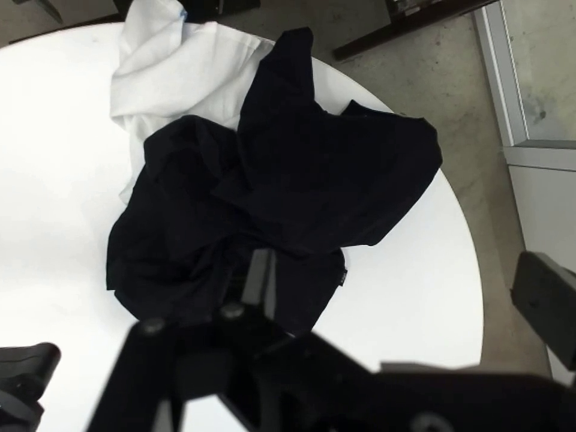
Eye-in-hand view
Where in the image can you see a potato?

not in the image

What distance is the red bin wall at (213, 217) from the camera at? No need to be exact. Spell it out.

red bin wall not visible

Give the pixel coordinates of any t-shirt.

(333, 173)

Is the separation between point (32, 233) and the camera under 1300 millimetres? Yes or no?

yes

